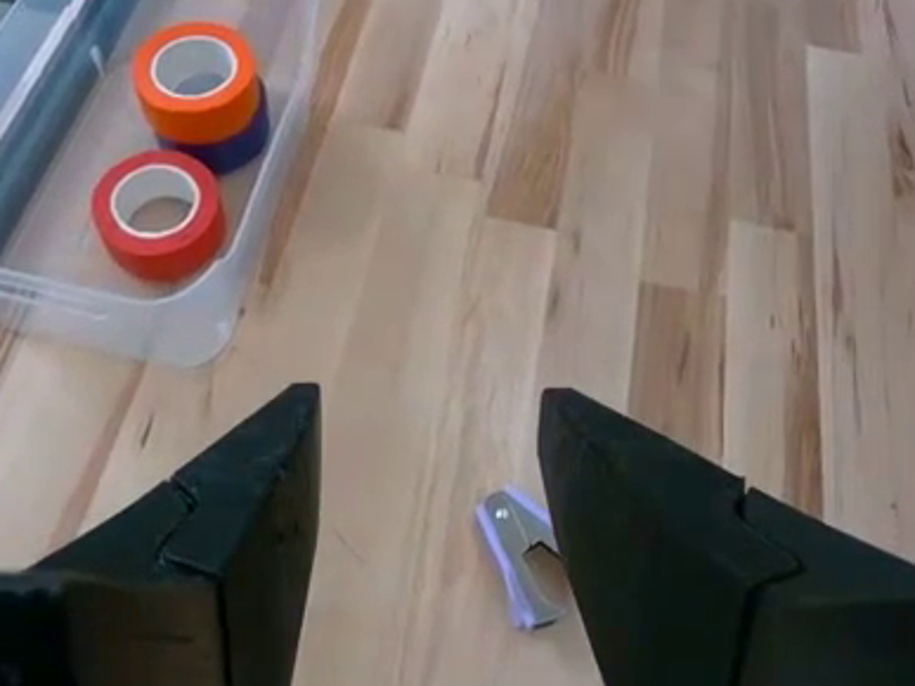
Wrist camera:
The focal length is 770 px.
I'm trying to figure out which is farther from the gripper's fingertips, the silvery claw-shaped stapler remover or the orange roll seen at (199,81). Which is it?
the orange roll
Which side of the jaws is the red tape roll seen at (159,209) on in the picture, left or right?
left
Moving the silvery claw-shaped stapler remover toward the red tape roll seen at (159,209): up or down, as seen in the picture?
up
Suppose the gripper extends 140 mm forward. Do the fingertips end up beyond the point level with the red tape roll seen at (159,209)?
no
